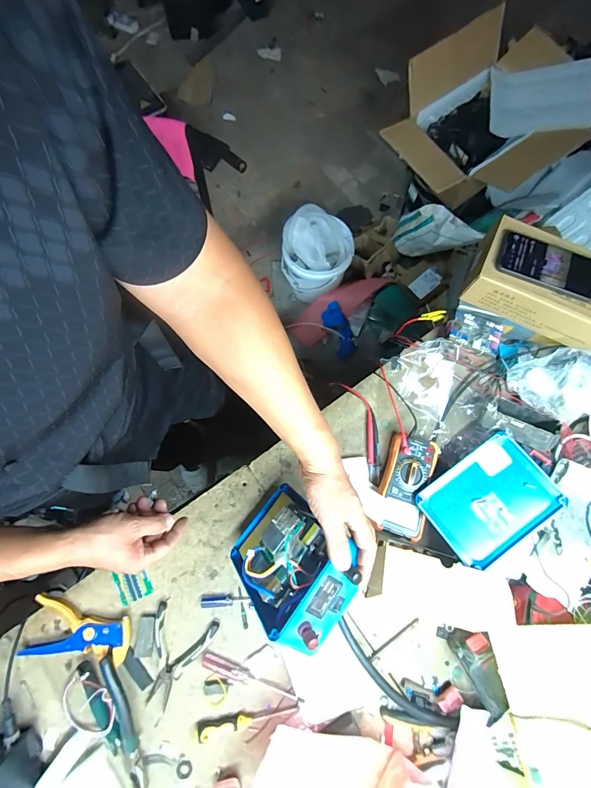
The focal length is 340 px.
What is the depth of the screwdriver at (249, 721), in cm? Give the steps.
Edge pixels: (195, 734), (296, 704)
True span parallel to the image plane ≈ 16.5 cm
Span in the image = sqrt((296 - 195)^2 + (734 - 704)^2) = 105 px
Depth = focal length * true span / span in the image = 340 * 16.5 / 105 = 53.4 cm
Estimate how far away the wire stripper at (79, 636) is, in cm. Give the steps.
Edge pixels: (36, 601), (130, 622)
True span parallel to the image plane ≈ 15.6 cm
Span in the image = sqrt((130 - 36)^2 + (622 - 601)^2) = 96 px
Depth = focal length * true span / span in the image = 340 * 15.6 / 96 = 55.2 cm
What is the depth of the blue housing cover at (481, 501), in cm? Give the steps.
Edge pixels: (442, 538), (536, 463)
True span parallel to the image plane ≈ 19.9 cm
Span in the image = sqrt((536 - 442)^2 + (538 - 463)^2) = 120 px
Depth = focal length * true span / span in the image = 340 * 19.9 / 120 = 56.4 cm
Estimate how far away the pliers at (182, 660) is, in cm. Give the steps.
Edge pixels: (219, 621), (161, 707)
True span parallel to the image plane ≈ 16.7 cm
Span in the image = sqrt((219 - 161)^2 + (707 - 621)^2) = 104 px
Depth = focal length * true span / span in the image = 340 * 16.7 / 104 = 54.6 cm
